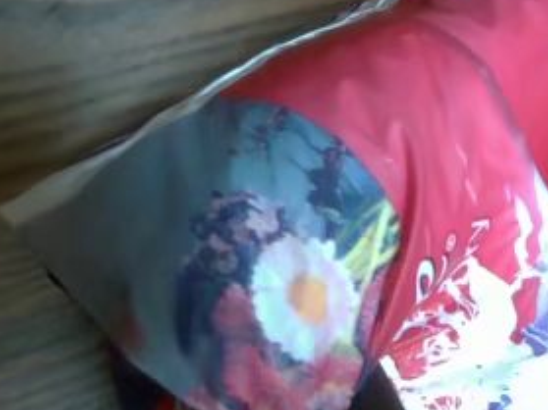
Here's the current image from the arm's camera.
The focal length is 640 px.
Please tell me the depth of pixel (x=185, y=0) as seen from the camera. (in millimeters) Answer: about 147mm
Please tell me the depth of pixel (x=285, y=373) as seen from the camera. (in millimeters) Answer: about 71mm
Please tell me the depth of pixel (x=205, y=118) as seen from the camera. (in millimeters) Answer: about 80mm
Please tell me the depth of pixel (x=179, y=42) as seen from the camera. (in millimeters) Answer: about 148mm
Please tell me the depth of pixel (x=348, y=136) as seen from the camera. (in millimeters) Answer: about 78mm
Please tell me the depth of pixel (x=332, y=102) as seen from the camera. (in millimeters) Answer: about 81mm
